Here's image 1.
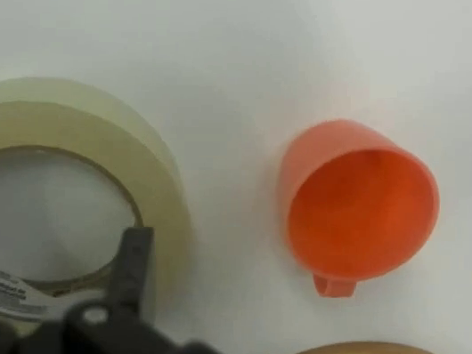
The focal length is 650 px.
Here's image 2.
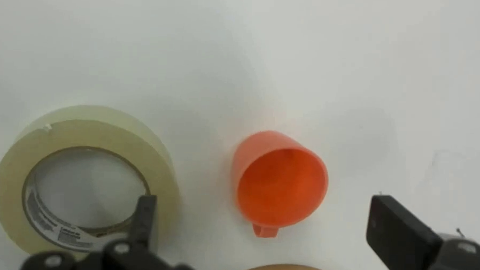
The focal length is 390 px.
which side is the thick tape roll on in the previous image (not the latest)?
left

